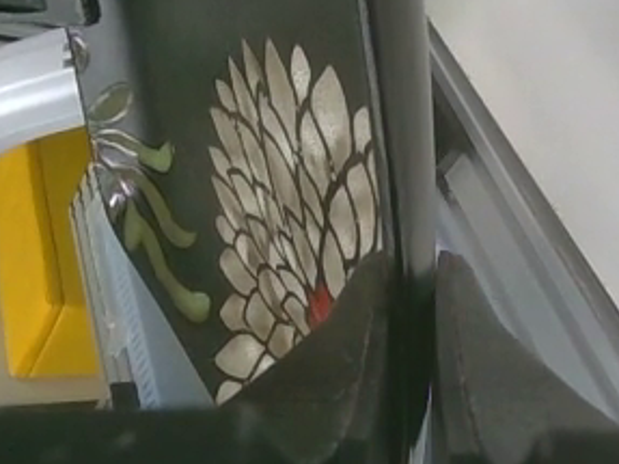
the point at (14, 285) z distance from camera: 106.9 inches
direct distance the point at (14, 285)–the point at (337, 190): 106.5 inches
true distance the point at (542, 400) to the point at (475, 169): 16.1 inches
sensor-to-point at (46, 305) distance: 97.1 inches
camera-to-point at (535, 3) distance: 17.6 inches
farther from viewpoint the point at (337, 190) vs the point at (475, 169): the point at (475, 169)
